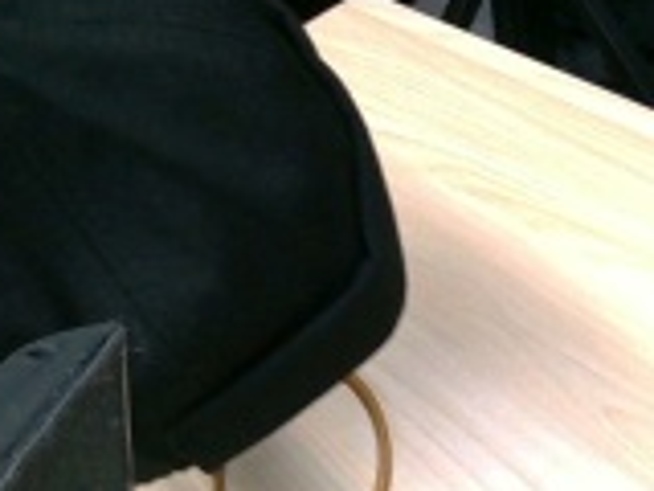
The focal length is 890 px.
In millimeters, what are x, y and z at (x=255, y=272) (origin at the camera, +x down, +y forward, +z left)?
(7, 225, 18)

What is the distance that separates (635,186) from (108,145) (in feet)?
1.130

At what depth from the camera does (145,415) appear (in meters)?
0.229

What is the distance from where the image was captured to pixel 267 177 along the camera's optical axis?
0.226 meters

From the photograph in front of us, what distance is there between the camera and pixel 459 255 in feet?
1.554

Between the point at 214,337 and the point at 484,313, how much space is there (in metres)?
0.243

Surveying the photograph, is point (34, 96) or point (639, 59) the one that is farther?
point (639, 59)

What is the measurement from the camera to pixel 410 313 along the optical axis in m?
0.453

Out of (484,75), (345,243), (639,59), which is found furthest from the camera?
(639,59)

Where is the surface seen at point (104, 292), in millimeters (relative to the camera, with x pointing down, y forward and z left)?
(12, 219, 54)

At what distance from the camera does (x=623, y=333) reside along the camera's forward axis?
0.413m

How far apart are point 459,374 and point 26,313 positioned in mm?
247

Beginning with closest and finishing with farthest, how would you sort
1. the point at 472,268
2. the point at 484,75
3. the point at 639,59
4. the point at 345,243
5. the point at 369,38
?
the point at 345,243
the point at 472,268
the point at 484,75
the point at 369,38
the point at 639,59

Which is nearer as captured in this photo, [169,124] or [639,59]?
[169,124]

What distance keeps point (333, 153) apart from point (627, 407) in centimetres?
21.6

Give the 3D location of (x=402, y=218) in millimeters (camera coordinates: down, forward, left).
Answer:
(-14, 504, -43)

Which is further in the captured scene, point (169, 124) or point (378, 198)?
point (378, 198)

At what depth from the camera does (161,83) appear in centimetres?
21.9

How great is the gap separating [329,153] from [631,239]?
267 millimetres

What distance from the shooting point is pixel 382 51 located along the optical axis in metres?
0.634

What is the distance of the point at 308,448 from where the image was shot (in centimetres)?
40.6

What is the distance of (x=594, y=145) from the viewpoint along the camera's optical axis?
0.512 meters

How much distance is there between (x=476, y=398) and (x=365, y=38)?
0.331 metres
